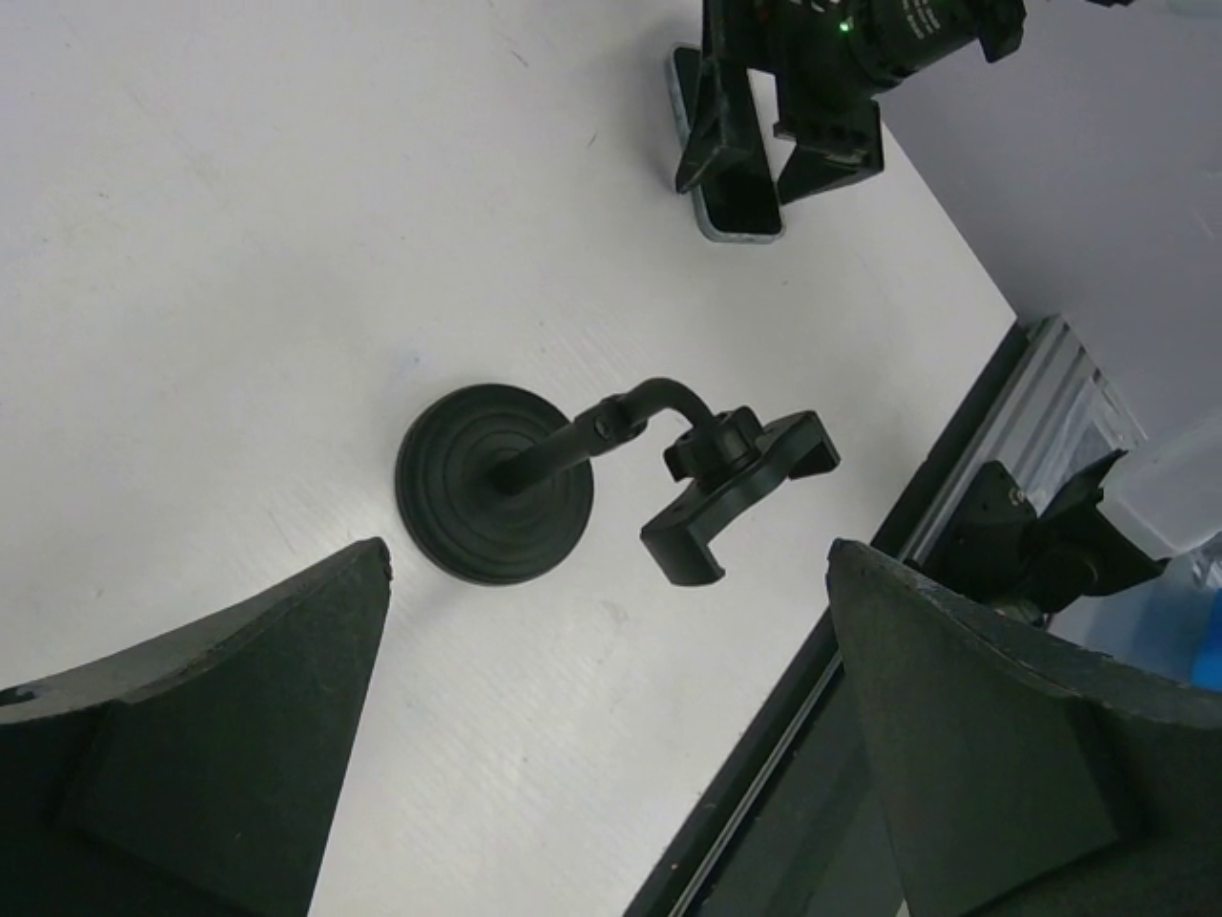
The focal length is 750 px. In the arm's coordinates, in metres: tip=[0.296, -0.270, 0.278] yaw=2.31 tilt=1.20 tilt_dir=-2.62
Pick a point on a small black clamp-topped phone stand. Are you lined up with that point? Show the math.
Small black clamp-topped phone stand: at (493, 478)
Spot straight below the gripper: (354, 623)
Offset right in the image: about 0.062 m
Offset up in the image: about 0.077 m
Image right, in the arm's axes = (cos(yaw), sin(yaw)) = (cos(2.31), sin(2.31)) = (-0.674, 0.739)
Image up, in the arm's axes = (-sin(yaw), cos(yaw)) = (-0.739, -0.674)
Move = offset right * image right + offset up * image up = 0.062 * (-0.674, 0.739) + 0.077 * (-0.739, -0.674) = (-0.099, -0.006) m
Target = tip + move = (0.296, -0.270) + (-0.099, -0.006) = (0.197, -0.276) m
Distance to move = sqrt((-0.099)^2 + (-0.006)^2) = 0.099 m
Lined up (within 0.02 m)? 0.099 >= 0.02, so no
